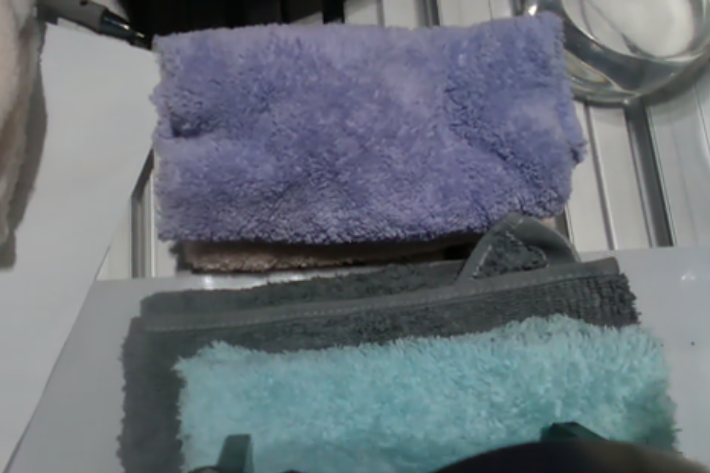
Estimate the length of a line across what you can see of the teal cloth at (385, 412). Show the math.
True size ≈ 14.2 cm
Edge pixels: (180, 429), (667, 389)
Size in the image = sqrt((667 - 180)^2 + (429 - 389)^2) = 489 px
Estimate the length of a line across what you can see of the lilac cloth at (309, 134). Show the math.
True size ≈ 15.5 cm
Edge pixels: (154, 140), (577, 124)
Size in the image = sqrt((577 - 154)^2 + (140 - 124)^2) = 423 px
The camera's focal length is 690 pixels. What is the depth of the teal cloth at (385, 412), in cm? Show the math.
Distance = focal length * true size / size in the image = 690 * 14.2 / 489 = 20.0 cm
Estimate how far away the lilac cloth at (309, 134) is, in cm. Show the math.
Distance = focal length * true size / size in the image = 690 * 15.5 / 423 = 25.3 cm
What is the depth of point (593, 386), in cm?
20.2
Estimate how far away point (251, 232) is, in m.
0.259
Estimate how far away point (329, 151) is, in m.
0.244
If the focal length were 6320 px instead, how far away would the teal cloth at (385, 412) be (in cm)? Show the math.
Distance = focal length * true size / size in the image = 6320 * 14.2 / 489 = 183.5 cm
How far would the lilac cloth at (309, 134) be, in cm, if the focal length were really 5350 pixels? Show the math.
Distance = focal length * true size / size in the image = 5350 * 15.5 / 423 = 196.0 cm
